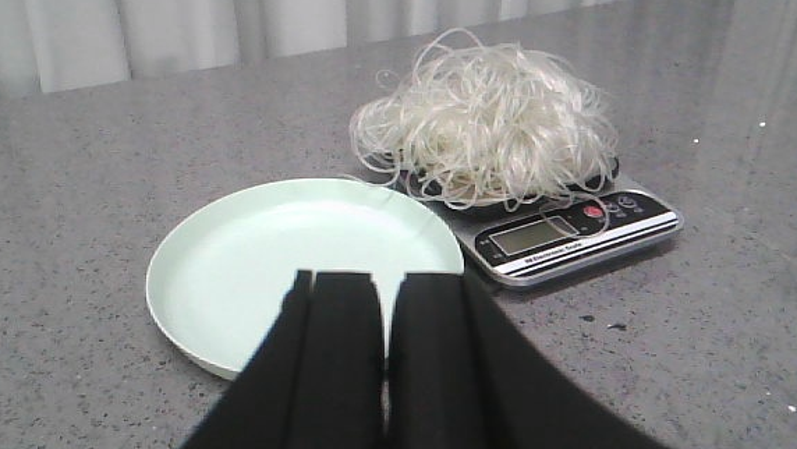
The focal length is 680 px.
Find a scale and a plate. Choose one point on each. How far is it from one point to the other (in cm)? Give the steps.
Scale: at (525, 247), depth ≈ 41.8 cm
Plate: at (223, 269), depth ≈ 42.6 cm
Gap in the image plane ≈ 18.7 cm
Depth gap = 42.6 - 41.8 = 0.8 cm
Straight-line distance = √(gap in the image plane² + depth gap²) = √(18.7² + 0.8²) = 18.7 cm
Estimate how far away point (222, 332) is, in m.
0.38
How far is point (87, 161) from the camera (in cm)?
55.8
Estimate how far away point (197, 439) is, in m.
0.07
